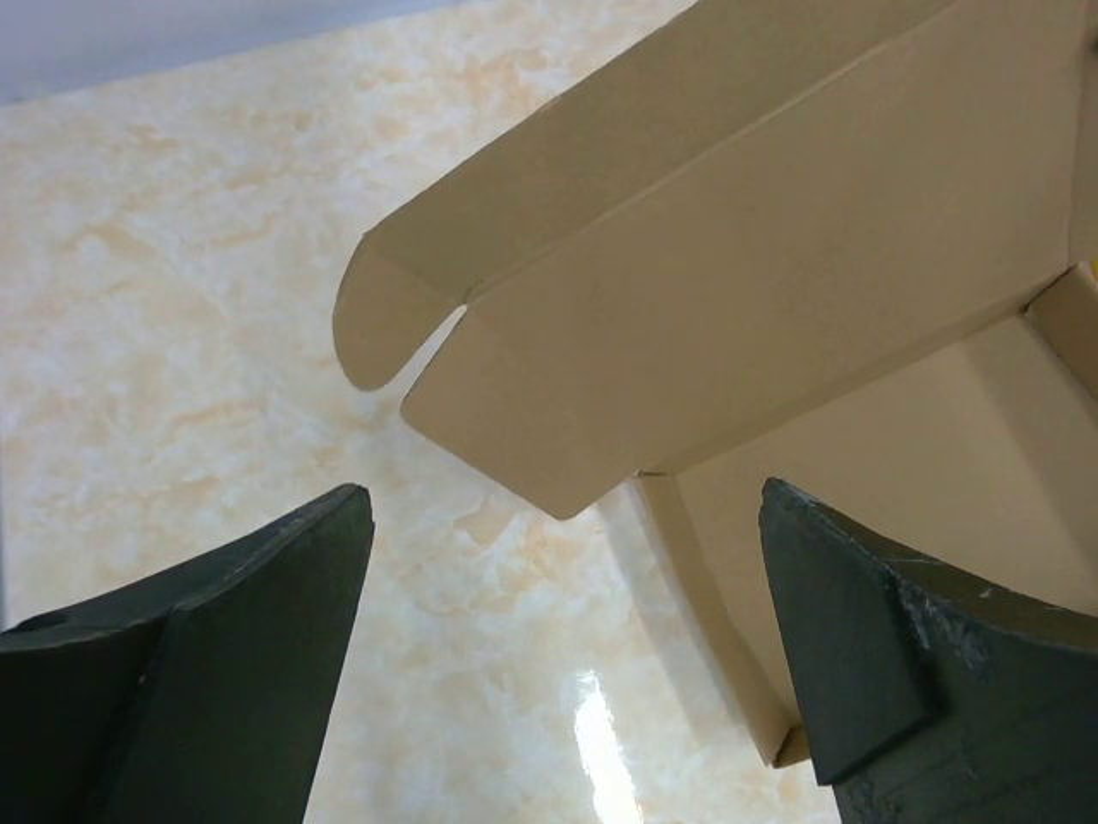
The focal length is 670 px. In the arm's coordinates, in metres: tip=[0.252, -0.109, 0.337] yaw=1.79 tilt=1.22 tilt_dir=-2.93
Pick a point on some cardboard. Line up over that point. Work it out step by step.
Cardboard: at (757, 256)
Where the gripper would land: (559, 605)
Gap right in the picture ≈ 0.091 m
Gap up in the picture ≈ 0.143 m
Picture right, in the arm's axes = (cos(yaw), sin(yaw)) = (cos(1.79), sin(1.79)) = (-0.217, 0.976)
Picture up, in the arm's axes = (-sin(yaw), cos(yaw)) = (-0.976, -0.217)
Move = gap right × picture right + gap up × picture up = 0.091 × (-0.217, 0.976) + 0.143 × (-0.976, -0.217) = (-0.159, 0.058) m
Target = tip + move = (0.252, -0.109) + (-0.159, 0.058) = (0.093, -0.051) m
Distance to move = √((-0.159)² + 0.058²) = 0.169 m
Lined up before the move (within 0.02 m)? 0.169 ≥ 0.02, so no
